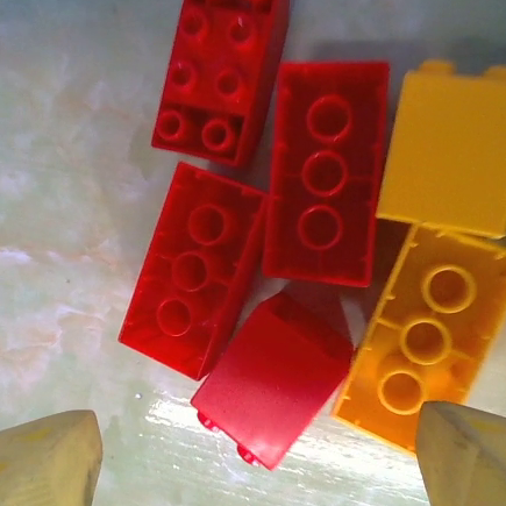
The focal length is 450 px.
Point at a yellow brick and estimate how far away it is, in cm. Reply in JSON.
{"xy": [462, 127], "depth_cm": 11.4}
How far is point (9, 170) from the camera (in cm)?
18.9
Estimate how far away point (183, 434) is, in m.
0.172
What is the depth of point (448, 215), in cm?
11.5
